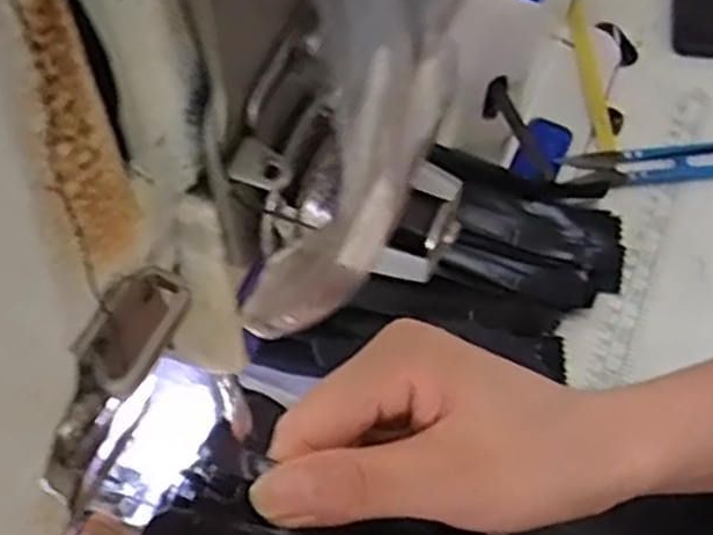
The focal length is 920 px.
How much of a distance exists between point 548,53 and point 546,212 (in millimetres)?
138

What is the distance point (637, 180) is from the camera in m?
0.52

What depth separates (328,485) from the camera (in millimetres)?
262

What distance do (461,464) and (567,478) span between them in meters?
0.04

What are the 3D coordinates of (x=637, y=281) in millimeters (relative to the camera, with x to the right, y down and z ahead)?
(152, 8, 488)

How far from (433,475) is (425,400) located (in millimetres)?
22

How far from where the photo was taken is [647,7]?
1.966 feet

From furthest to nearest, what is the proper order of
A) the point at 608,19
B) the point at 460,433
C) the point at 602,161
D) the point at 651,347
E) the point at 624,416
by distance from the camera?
the point at 608,19 > the point at 602,161 > the point at 651,347 > the point at 624,416 > the point at 460,433

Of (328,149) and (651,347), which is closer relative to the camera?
(328,149)

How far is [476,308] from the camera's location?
47.1cm

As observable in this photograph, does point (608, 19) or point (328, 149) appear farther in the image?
point (608, 19)

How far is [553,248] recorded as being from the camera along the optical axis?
48.7 cm

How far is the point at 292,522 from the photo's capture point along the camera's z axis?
0.859ft

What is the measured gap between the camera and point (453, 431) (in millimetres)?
270

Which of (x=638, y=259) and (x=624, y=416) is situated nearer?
(x=624, y=416)

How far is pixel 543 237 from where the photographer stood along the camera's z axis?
489 millimetres

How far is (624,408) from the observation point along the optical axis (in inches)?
11.85

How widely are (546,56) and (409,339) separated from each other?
358 mm

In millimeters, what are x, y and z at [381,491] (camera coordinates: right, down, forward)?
(7, 64, 265)

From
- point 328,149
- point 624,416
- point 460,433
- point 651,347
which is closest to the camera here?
point 328,149

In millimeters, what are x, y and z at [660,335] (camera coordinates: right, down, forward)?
(160, 36, 472)

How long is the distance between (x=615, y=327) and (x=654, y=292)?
3.1cm

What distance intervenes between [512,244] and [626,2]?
8.64 inches
